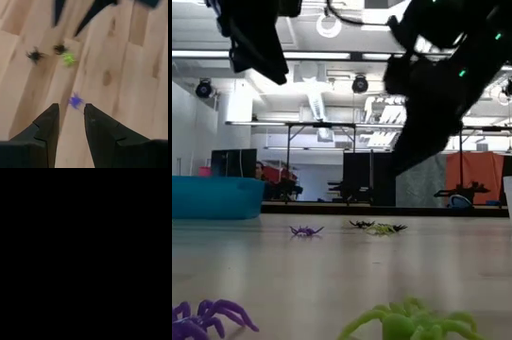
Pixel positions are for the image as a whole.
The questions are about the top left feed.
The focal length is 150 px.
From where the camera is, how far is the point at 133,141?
2.48 inches

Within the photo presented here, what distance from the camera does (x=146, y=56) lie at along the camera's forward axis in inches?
14.45

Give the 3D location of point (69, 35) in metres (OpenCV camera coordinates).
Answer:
(-0.032, -0.102, 0.319)

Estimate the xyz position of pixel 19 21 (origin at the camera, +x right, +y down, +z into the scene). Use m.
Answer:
(-0.130, -0.128, 0.291)

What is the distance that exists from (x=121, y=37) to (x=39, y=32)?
18.3cm

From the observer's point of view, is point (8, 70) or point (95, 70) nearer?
point (8, 70)

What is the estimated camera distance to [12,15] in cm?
28.9

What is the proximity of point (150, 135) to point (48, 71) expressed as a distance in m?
0.242

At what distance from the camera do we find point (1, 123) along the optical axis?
24.4 centimetres

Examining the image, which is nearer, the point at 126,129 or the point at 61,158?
the point at 126,129

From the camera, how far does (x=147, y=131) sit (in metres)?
0.328

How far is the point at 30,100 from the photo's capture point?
0.876 ft

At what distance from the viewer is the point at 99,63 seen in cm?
32.7

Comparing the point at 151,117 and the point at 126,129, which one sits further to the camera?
the point at 151,117

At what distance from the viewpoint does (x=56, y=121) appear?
0.081 metres

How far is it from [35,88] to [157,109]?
0.852 feet

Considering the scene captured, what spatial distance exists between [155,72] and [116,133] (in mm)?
333
